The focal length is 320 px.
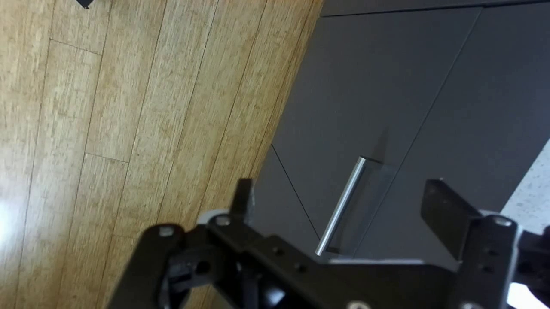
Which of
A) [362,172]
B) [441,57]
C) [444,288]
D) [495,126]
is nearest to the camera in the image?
[444,288]

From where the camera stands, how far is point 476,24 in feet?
1.160

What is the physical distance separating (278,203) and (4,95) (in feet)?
2.826

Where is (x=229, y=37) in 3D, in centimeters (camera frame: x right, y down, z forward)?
(-14.8, -36.5, 97.6)

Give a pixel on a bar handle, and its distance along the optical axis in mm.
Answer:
(343, 203), 471 mm

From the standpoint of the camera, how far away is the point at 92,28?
2.953 ft

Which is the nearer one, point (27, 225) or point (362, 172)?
point (362, 172)

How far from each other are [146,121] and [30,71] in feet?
1.105

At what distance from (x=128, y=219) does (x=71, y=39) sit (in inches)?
24.36

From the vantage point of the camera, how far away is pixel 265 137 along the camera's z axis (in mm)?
1122

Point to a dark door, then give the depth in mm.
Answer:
(352,94), 595 mm

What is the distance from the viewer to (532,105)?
27.1 cm

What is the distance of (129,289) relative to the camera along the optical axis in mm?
82

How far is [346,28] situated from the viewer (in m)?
0.694

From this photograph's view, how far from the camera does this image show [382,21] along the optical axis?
554 millimetres

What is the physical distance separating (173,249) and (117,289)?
19 millimetres

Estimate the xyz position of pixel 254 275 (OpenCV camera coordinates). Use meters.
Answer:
(-0.007, 0.035, 0.093)

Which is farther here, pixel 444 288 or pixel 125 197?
pixel 125 197

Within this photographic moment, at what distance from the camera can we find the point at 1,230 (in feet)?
3.541
